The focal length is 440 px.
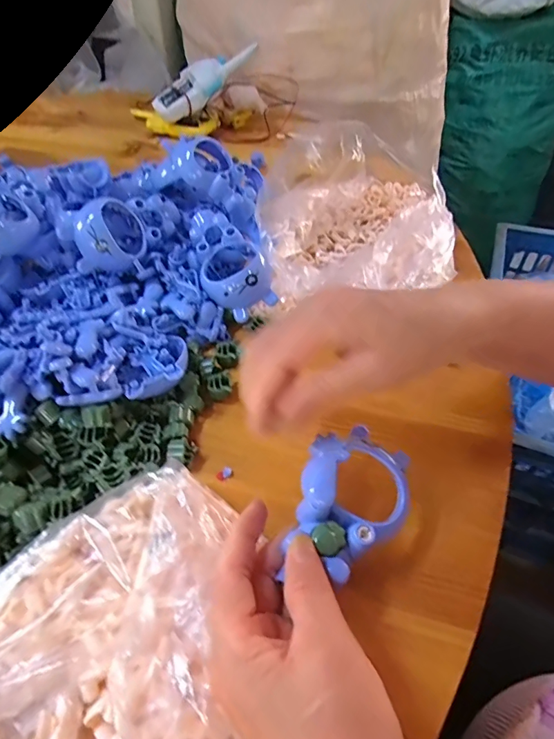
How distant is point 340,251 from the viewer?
43.2 cm

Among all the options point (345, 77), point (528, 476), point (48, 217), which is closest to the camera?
point (48, 217)

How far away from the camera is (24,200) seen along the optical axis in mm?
355

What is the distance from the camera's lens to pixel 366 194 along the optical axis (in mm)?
486

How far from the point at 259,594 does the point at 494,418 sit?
0.651 ft

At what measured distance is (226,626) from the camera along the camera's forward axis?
178 millimetres

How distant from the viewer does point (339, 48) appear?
0.666 metres

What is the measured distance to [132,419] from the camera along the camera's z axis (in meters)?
0.307

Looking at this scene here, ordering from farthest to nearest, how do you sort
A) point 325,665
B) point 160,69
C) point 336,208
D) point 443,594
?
point 160,69 > point 336,208 > point 443,594 > point 325,665

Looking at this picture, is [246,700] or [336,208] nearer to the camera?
[246,700]

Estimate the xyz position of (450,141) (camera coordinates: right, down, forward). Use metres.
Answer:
(0.506, -0.667, 1.282)

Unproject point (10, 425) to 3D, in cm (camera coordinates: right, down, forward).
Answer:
(-16.8, 3.6, 27.7)

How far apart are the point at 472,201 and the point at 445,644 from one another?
1.430m

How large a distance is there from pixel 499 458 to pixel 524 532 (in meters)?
0.778

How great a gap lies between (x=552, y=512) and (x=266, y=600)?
77.7 cm

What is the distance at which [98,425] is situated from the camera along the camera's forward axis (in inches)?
11.29

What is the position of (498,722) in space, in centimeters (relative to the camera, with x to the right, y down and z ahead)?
(15.2, 24.2, 30.0)

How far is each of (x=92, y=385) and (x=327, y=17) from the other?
26.17 inches

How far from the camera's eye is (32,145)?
0.709 metres

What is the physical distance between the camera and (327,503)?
215mm

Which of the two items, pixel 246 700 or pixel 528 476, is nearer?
pixel 246 700

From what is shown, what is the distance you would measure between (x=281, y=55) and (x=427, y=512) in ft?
2.303

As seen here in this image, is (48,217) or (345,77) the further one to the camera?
(345,77)
